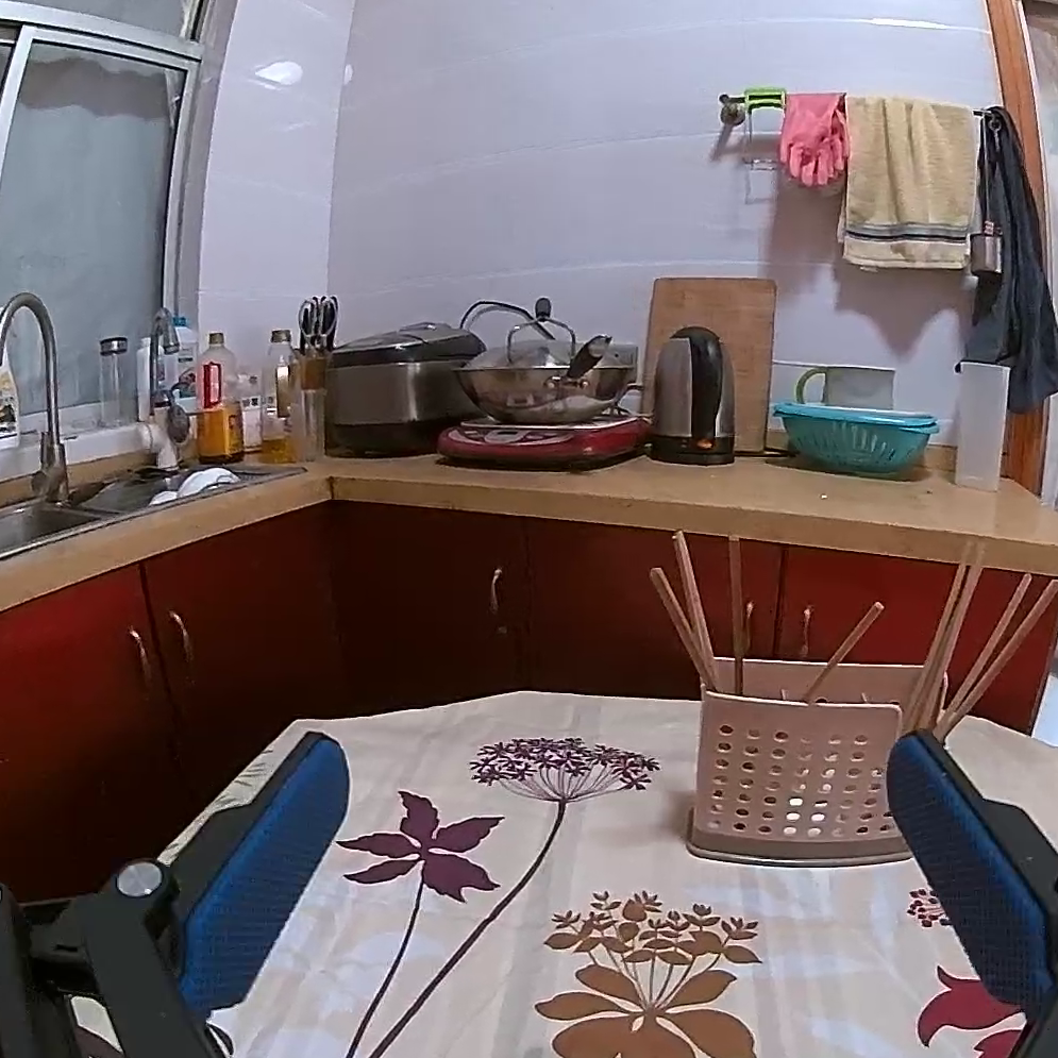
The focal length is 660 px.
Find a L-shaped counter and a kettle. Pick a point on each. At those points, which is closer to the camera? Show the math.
L-shaped counter: pixel (706, 498), depth ≈ 83.4 cm
Kettle: pixel (693, 398), depth ≈ 105.0 cm
Comparison: 83.4 < 105.0
Closer to the camera: L-shaped counter
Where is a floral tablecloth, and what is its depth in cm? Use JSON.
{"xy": [622, 986], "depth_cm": 34.3}
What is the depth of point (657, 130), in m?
1.200
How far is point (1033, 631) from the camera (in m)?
0.700
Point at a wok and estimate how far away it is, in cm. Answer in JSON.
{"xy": [541, 381], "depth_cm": 102.3}
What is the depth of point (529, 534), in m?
0.901
